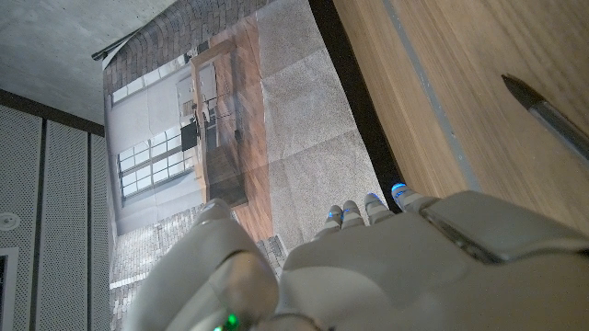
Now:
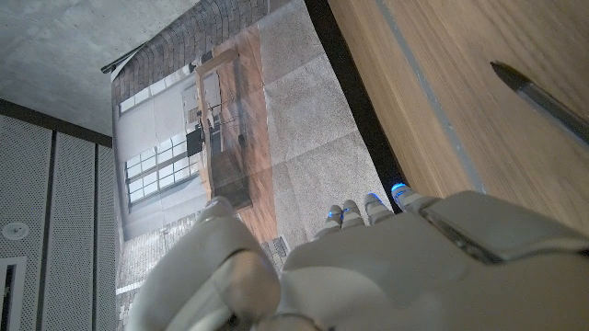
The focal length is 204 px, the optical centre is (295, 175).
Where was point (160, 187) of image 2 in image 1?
[154, 181]
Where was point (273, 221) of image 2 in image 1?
[269, 219]
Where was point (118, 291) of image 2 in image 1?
[112, 286]
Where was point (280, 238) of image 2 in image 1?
[275, 237]
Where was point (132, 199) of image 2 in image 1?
[126, 193]
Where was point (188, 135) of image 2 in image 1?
[182, 129]
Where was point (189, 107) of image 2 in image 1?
[183, 99]
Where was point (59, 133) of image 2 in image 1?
[49, 121]
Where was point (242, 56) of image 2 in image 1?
[239, 48]
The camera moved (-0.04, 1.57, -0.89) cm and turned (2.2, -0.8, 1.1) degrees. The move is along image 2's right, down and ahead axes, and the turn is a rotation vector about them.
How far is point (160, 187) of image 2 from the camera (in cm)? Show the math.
In image 1: (154, 181)
Lens distortion: small
With the camera's turn undone = (154, 181) rotated by (-2.2, 0.8, -1.1) degrees = (158, 191)
Parallax in y = 191 − 187 = 4 px, too small to triangulate
Depth by eye ≈ 62.9 cm
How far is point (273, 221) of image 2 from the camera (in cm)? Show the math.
In image 1: (269, 219)
Lens distortion: small
With the camera's turn undone = (269, 219) rotated by (-2.2, 0.8, -1.1) degrees = (273, 228)
Parallax in y = 228 − 221 = 7 px, too small to triangulate
Depth by eye ≈ 49.9 cm
